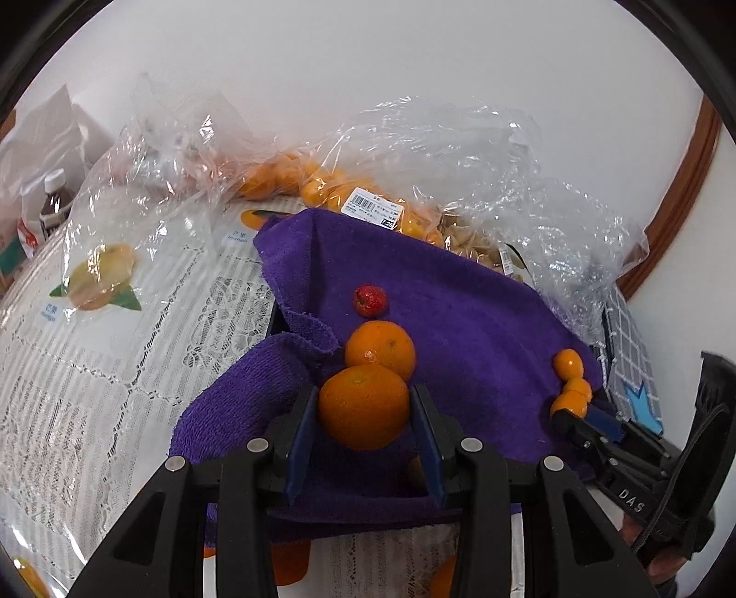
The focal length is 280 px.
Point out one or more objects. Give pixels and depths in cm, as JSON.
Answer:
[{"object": "small red fruit", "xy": [369, 301], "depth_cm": 19.1}, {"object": "purple towel", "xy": [460, 313], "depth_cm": 25.1}, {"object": "orange", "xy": [364, 405], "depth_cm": 10.4}]

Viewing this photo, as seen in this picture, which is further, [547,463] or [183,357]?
[183,357]

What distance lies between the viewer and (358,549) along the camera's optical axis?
104mm

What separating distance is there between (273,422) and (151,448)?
0.07 meters

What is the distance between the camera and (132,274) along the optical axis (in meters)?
0.15

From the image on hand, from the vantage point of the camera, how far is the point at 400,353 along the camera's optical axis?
153mm

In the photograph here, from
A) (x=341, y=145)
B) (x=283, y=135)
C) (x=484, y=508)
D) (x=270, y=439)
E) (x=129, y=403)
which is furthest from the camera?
(x=283, y=135)

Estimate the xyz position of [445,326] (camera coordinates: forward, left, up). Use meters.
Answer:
(0.230, -0.068, -0.006)

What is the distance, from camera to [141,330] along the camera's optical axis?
0.431 ft

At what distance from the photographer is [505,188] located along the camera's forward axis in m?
0.30

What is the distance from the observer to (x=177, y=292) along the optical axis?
160mm

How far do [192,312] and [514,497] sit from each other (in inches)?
7.36

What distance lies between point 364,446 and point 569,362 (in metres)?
0.25

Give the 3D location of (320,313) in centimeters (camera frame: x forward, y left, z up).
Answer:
(18.5, 2.8, 0.4)

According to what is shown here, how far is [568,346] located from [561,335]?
0.02 metres

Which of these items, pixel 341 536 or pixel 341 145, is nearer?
pixel 341 536

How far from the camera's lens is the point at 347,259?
22.3cm

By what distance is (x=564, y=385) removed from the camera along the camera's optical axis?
9.22 inches
